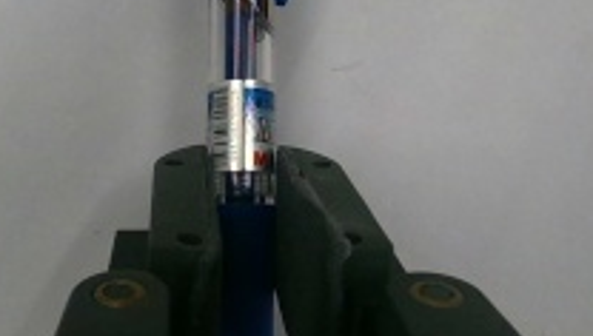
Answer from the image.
- What's the range from the camera to the blue pen seen at (243, 138)? [cm] Return JSON.
- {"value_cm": 10.1}
- Taking the surface at (189, 223) as the reference, how far behind it is the surface at (138, 121) in depth? [cm] Return JSON.
- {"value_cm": 3.1}
- Say which is nearer to the lens: the surface at (568, 192) or the surface at (272, 160). Return JSON.
- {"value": "surface at (272, 160)"}
